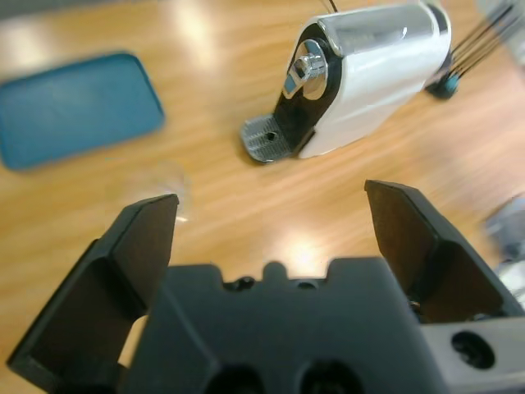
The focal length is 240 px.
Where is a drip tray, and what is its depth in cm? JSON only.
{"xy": [265, 143], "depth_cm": 42.5}
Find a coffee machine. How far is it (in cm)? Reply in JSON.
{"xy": [359, 61], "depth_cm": 26.7}
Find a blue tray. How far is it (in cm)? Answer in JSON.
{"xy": [61, 112], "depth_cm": 37.4}
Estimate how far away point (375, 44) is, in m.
0.274
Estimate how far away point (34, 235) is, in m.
0.329
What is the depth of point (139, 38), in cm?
44.1
